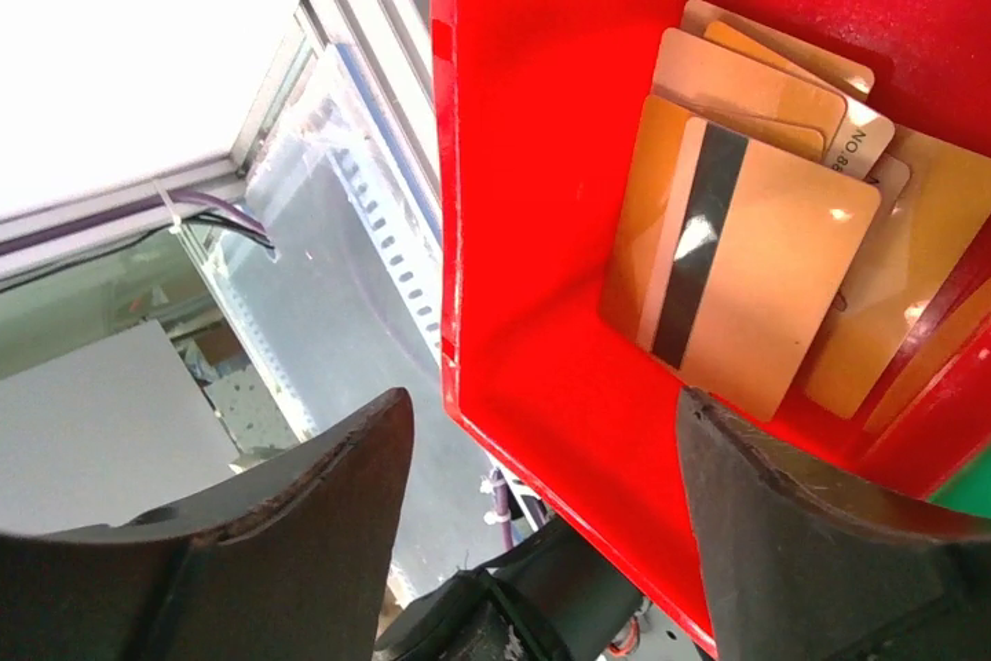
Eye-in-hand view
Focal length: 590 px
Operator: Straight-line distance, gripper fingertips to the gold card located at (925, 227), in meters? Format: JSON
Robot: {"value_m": 0.101}
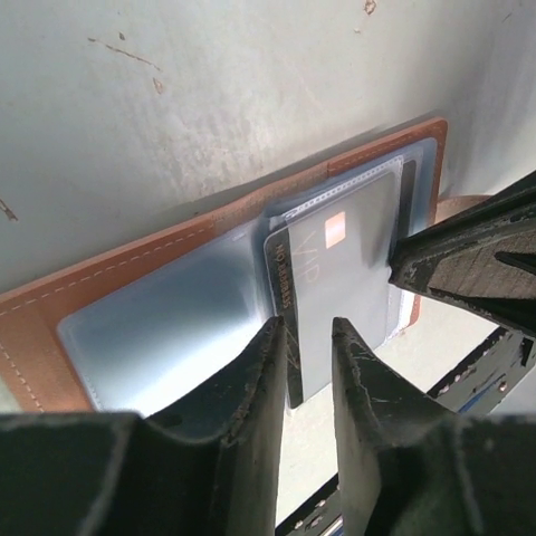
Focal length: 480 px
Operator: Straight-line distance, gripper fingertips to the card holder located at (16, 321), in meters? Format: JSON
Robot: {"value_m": 0.078}
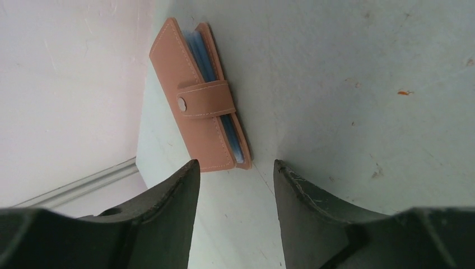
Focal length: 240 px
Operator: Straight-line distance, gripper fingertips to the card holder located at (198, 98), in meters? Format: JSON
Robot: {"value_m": 0.047}
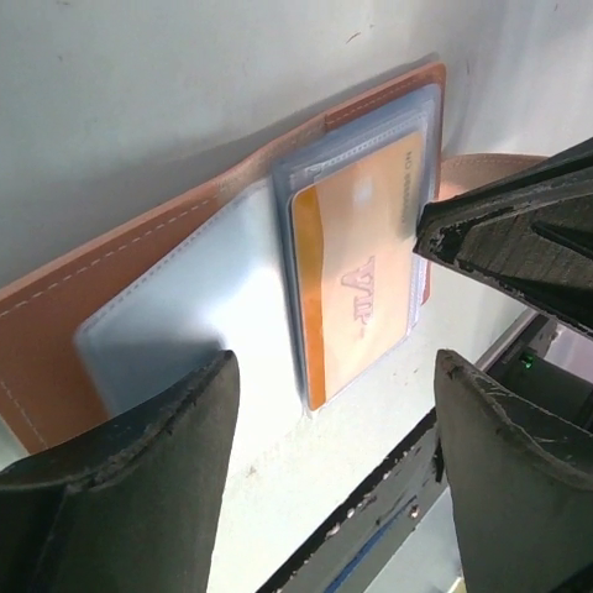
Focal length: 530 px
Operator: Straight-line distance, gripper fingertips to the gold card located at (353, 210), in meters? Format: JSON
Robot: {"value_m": 0.046}
